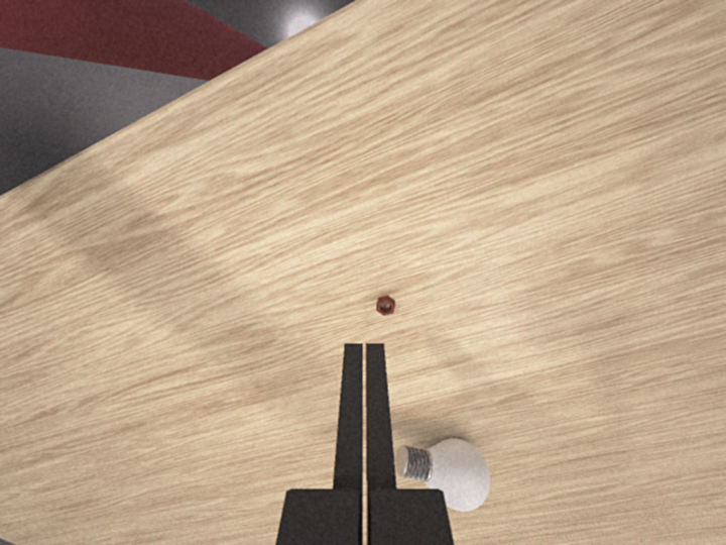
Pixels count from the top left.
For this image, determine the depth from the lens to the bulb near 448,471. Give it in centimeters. 26.0
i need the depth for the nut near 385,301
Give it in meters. 0.210
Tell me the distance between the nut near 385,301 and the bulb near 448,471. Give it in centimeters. 17.4
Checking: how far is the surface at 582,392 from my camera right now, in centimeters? 26.5
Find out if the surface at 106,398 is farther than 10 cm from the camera Yes.
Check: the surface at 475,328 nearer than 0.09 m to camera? No.
